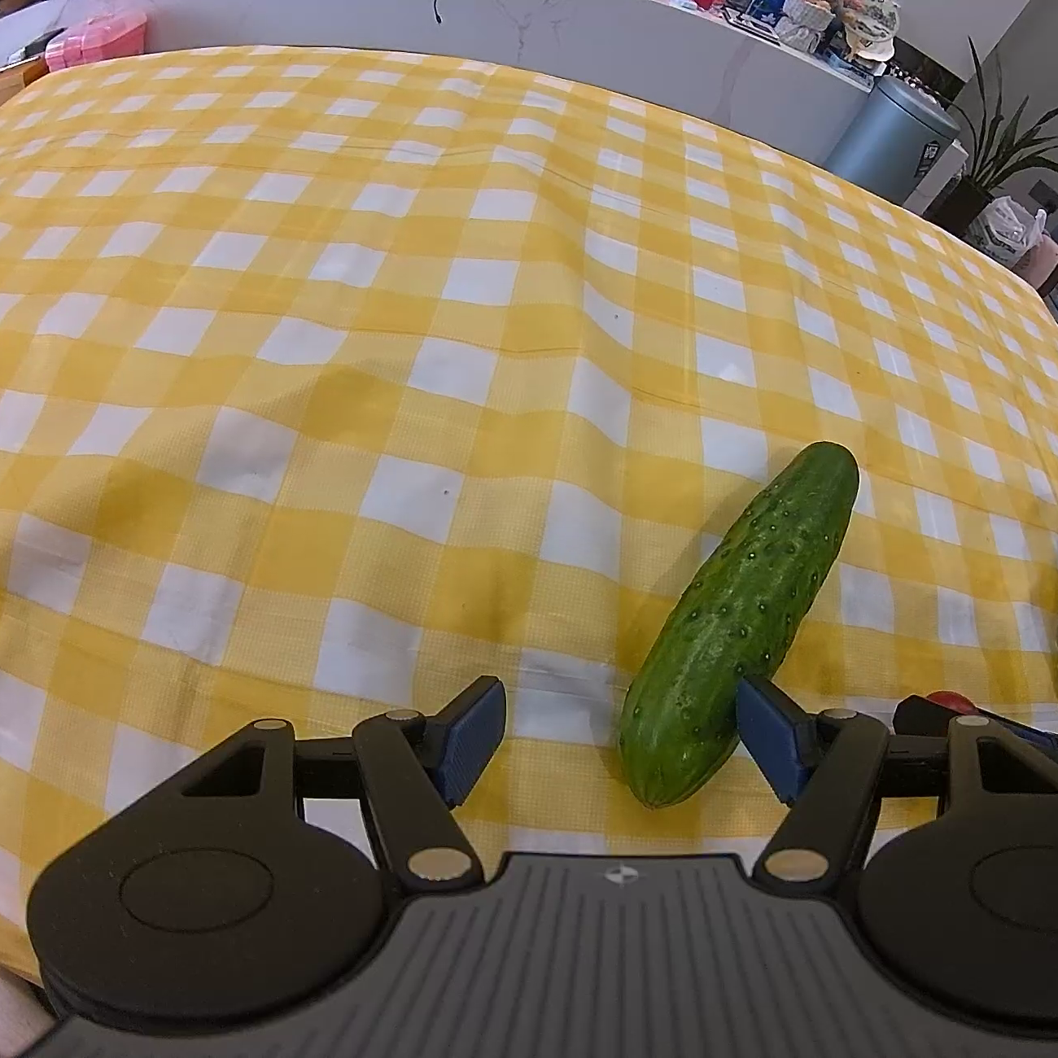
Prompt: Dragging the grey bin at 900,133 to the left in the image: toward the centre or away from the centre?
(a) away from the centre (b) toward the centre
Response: (b) toward the centre

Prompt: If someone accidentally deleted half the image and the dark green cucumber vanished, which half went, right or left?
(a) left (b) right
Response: (b) right

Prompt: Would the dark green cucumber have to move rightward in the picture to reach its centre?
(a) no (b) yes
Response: (a) no

